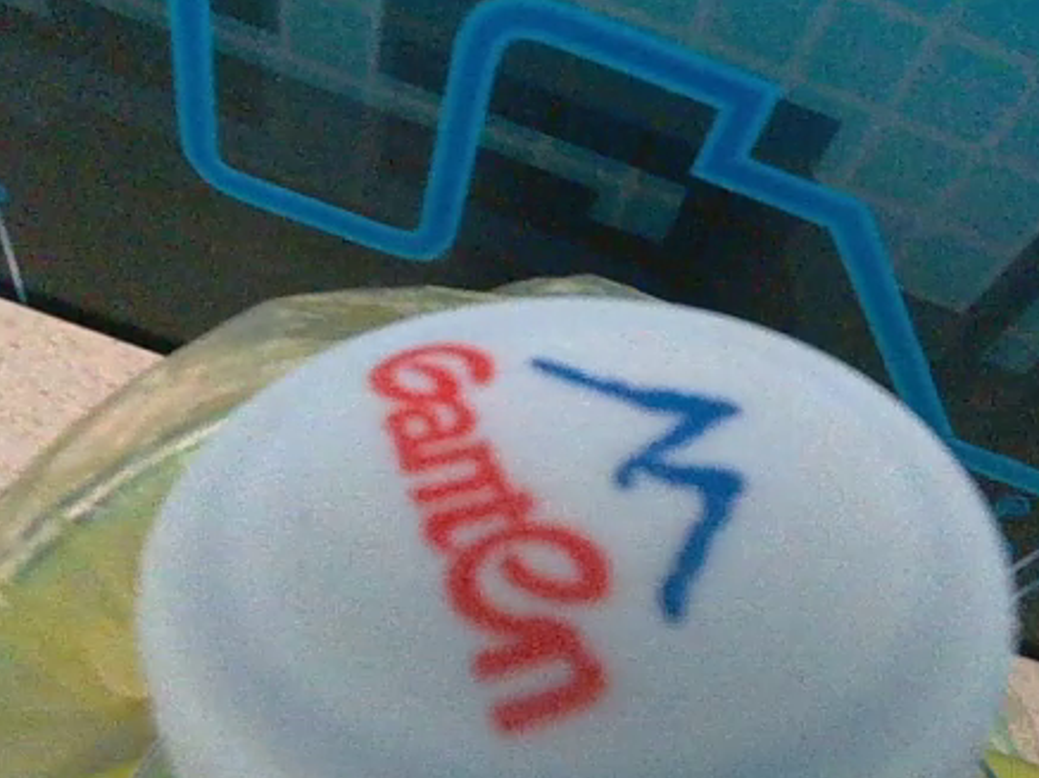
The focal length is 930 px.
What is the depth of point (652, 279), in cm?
42.3
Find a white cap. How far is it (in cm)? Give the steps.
Position in the image: (576, 626)
Edge pixels: (143, 638), (1009, 638)
Span in pixels = 1009 − 143 = 866 px
True span ≈ 5.3 cm
Distance from the camera = focal length × true span ÷ span in pixels = 930 × 5.3 ÷ 866 = 5.7 cm
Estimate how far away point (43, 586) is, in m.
0.199
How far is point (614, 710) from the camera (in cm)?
5.1
